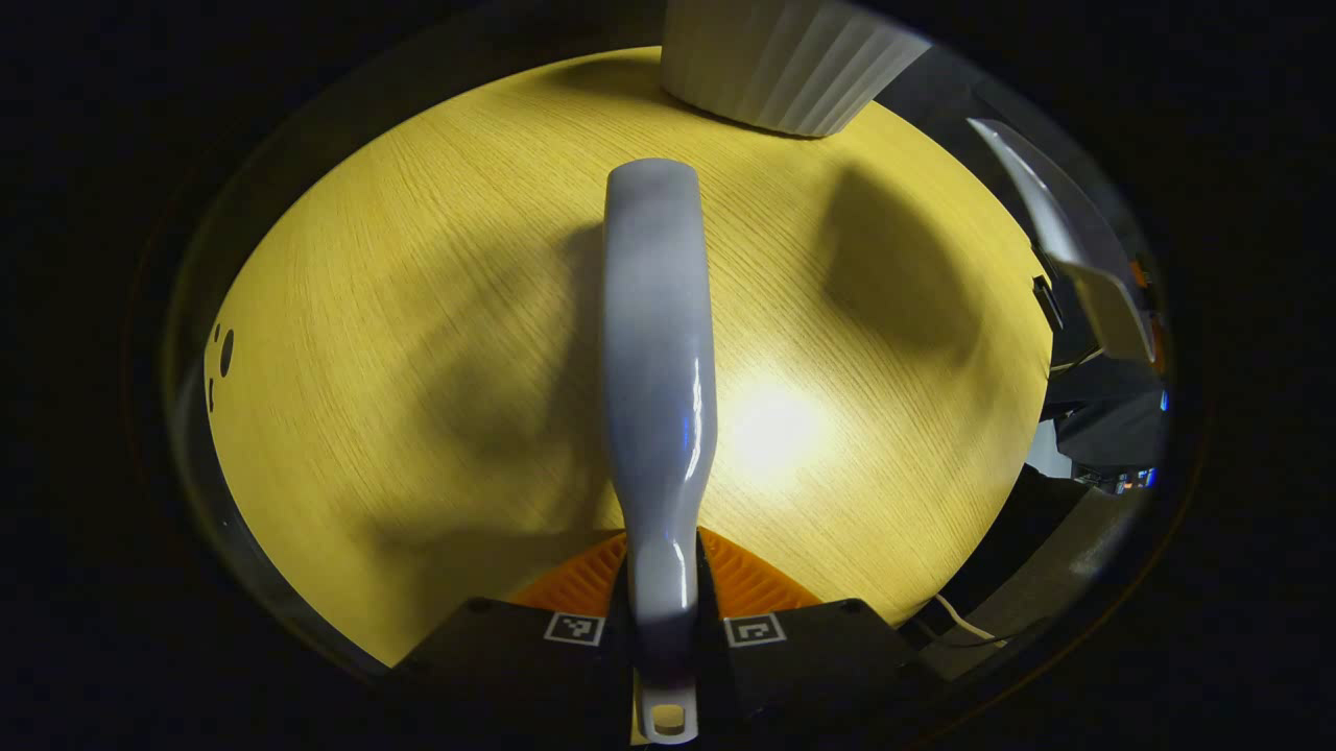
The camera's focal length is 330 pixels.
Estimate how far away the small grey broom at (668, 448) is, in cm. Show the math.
Actual span ≈ 3.2 cm
Edge pixels: (609, 451), (715, 446)
Span in the image = √((715 - 609)² + (451 - 446)²) = 106 px
Depth = focal length × actual span / span in the image = 330 × 3.2 / 106 = 10.0 cm
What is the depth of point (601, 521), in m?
0.130
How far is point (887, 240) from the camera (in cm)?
16.8
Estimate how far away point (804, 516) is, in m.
0.141
